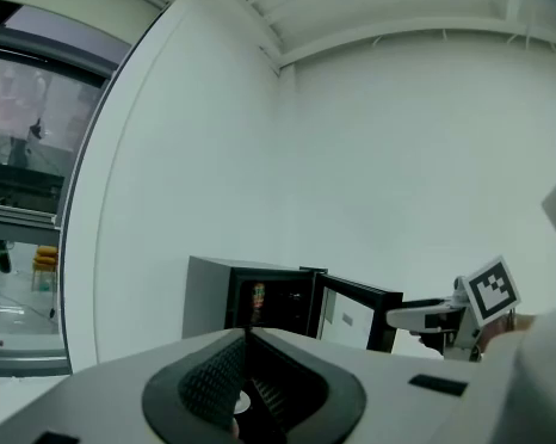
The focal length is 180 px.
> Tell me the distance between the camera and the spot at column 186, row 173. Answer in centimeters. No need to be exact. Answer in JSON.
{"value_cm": 68}
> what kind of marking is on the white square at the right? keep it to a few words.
black and white fiducial marker
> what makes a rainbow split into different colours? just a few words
light refracting in water droplets
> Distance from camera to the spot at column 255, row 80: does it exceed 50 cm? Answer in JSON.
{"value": true}
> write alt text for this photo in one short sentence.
a wrist camera view of a dark boxy appliance with its door open in front of a plain white wall.
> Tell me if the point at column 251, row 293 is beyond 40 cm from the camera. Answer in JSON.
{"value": true}
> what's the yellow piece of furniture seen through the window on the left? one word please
chair
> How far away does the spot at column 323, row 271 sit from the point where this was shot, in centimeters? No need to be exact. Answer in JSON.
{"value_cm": 63}
